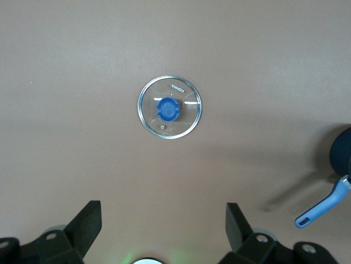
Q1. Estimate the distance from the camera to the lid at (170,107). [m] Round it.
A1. 0.53 m

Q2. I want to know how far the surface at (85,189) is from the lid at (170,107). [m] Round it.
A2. 0.38 m

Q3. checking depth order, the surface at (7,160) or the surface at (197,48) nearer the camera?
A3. The surface at (197,48)

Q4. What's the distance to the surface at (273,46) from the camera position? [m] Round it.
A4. 0.54 m

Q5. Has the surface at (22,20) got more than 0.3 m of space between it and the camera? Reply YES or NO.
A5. YES

